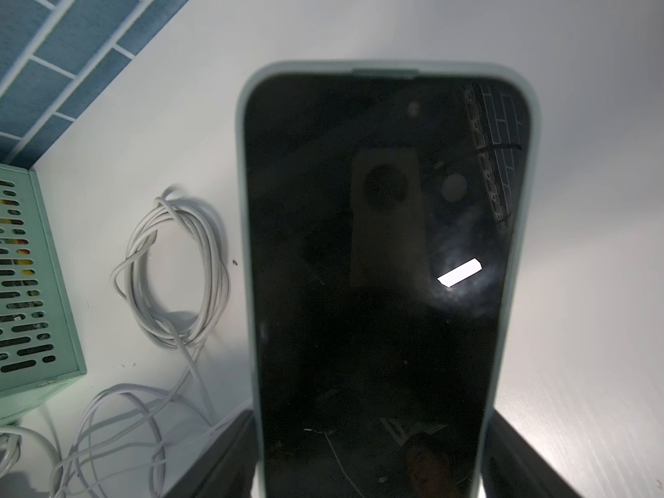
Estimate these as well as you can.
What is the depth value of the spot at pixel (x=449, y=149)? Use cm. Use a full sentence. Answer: In this image, the depth of the spot at pixel (x=449, y=149) is roughly 6.3 centimeters.
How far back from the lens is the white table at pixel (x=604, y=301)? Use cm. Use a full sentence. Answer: In camera coordinates, the white table at pixel (x=604, y=301) has a depth of 14.4 centimeters.
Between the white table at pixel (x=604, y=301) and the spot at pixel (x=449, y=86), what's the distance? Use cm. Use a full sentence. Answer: The straight-line distance between the white table at pixel (x=604, y=301) and the spot at pixel (x=449, y=86) is 16.4 centimeters.
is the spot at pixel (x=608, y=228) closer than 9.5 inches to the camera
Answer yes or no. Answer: yes
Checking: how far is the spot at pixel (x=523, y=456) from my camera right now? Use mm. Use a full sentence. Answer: The camera sees the spot at pixel (x=523, y=456) at a depth of 65 millimeters.
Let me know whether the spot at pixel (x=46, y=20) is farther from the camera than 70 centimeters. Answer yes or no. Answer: no
